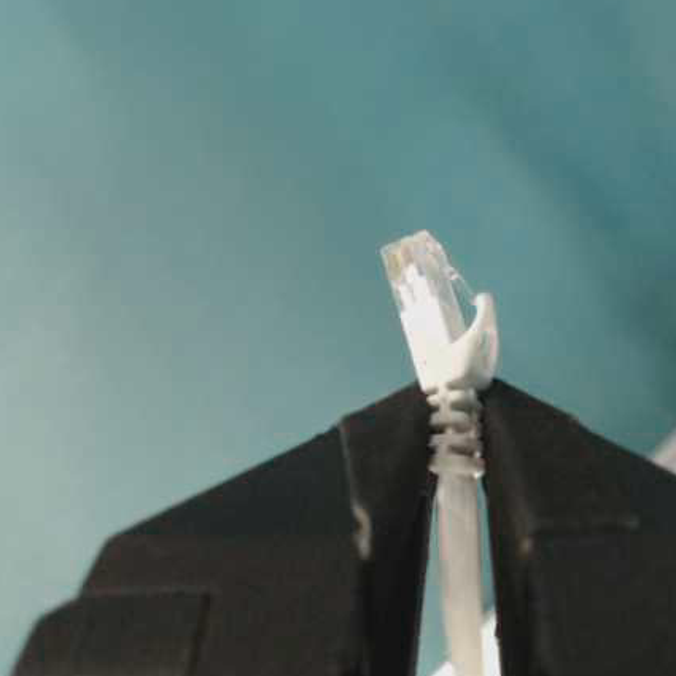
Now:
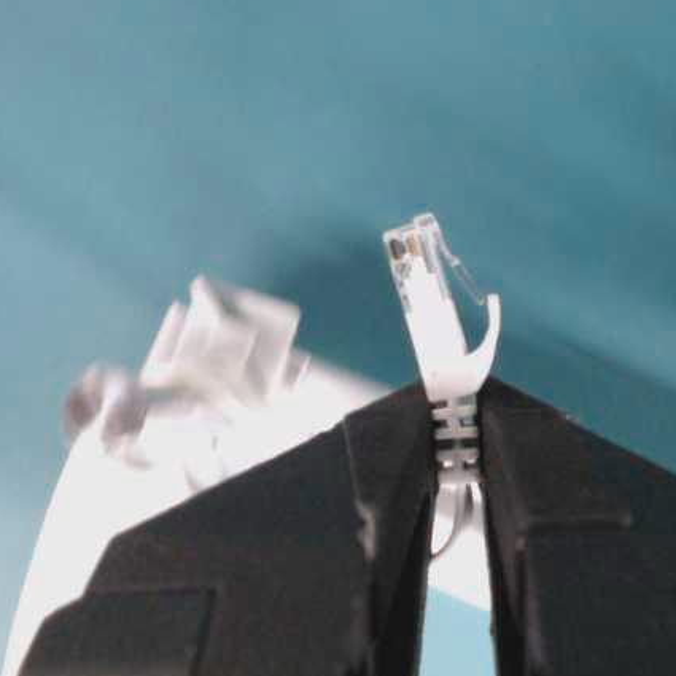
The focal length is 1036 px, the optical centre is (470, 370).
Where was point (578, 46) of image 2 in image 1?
out of view
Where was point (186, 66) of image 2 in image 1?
out of view
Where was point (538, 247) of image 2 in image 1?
out of view
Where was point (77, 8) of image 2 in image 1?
out of view
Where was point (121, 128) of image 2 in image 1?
out of view
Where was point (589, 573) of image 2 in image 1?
on the gripper
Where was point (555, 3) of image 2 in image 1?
out of view
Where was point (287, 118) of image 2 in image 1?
out of view
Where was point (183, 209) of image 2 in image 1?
out of view
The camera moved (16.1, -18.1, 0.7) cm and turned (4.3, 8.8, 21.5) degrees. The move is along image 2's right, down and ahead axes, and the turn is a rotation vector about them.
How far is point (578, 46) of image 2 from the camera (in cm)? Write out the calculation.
Same point in image 1: out of view, so can't triangulate
Estimated depth ≈ 22.0 cm
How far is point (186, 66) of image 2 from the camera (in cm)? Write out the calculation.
Same point in image 1: out of view, so can't triangulate
Estimated depth ≈ 22.0 cm
